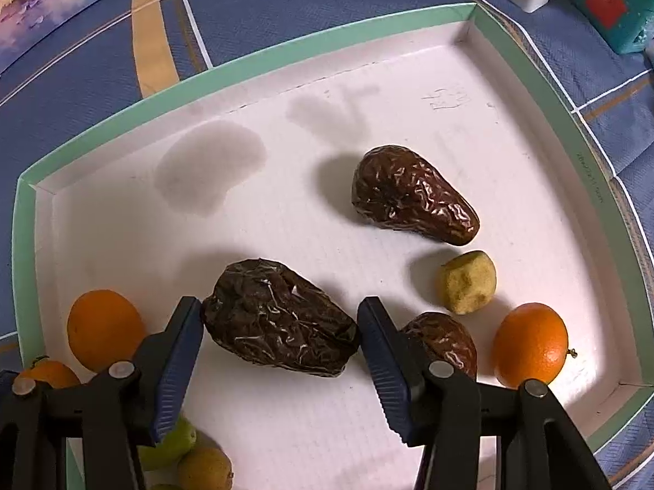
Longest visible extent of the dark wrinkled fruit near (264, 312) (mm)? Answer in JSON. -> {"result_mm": 52}
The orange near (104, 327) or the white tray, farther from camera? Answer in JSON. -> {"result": "white tray"}
